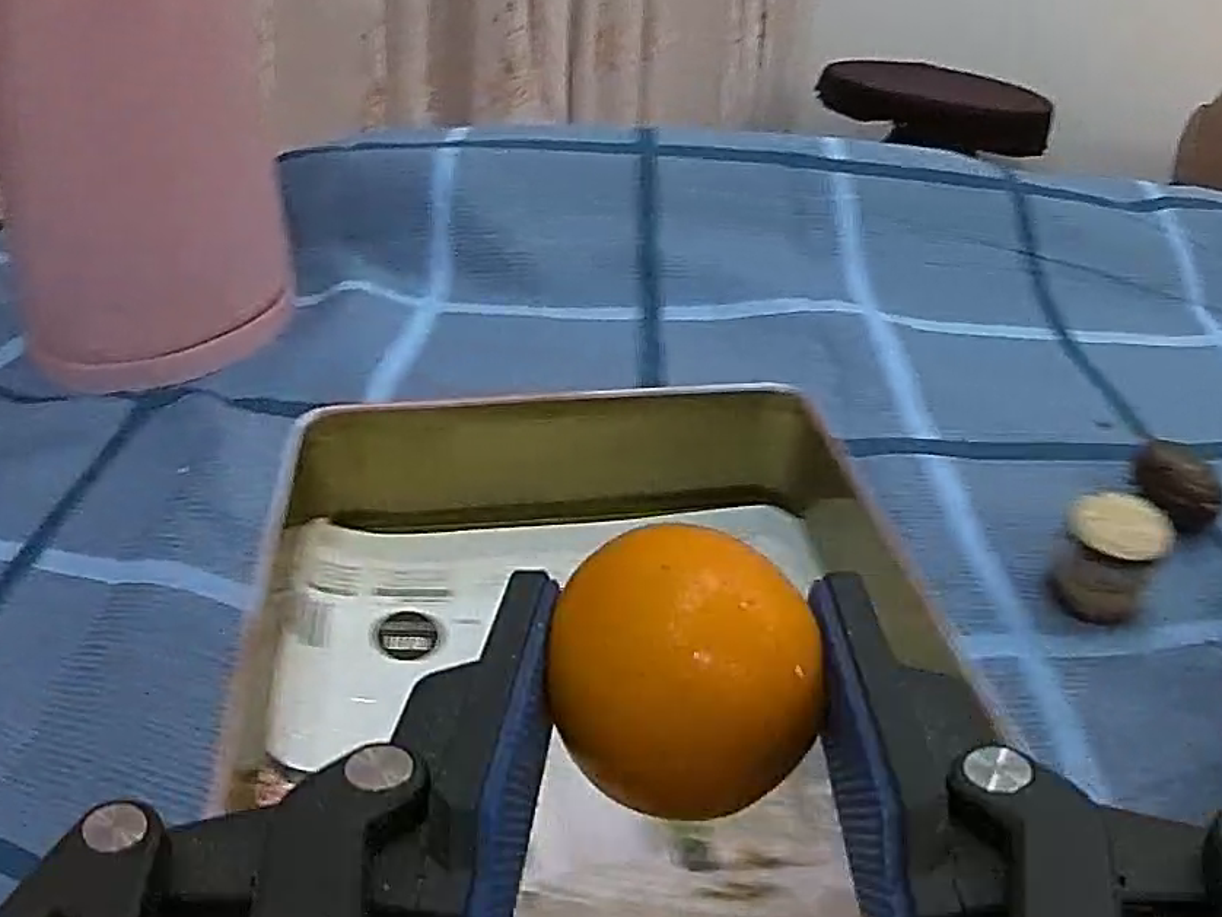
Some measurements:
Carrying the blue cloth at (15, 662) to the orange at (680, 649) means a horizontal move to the right in the frame.
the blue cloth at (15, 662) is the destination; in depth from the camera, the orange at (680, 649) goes farther
